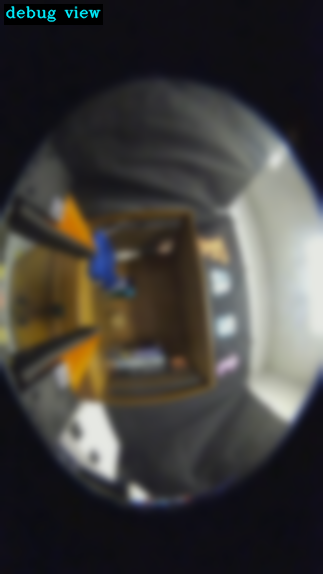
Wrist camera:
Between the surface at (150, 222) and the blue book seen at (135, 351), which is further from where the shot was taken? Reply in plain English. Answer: The surface at (150, 222) is the more distant one.
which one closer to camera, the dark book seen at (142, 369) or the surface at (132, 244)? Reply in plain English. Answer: The dark book seen at (142, 369), it seems.
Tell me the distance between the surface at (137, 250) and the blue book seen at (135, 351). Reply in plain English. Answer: Looks like 45.6 centimetres.
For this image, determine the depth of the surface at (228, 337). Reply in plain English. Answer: Roughly 129.1 centimetres.
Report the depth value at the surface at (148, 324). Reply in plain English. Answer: It's roughly 73.2 centimetres from the lens.
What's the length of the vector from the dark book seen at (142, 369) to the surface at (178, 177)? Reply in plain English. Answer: It's about 124.1 centimetres.
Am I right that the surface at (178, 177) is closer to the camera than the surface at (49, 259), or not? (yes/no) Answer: No
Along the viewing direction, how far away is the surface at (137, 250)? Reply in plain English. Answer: I'd say 67.8 centimetres.
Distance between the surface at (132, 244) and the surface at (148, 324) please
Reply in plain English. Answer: They're about 39.8 centimetres apart.
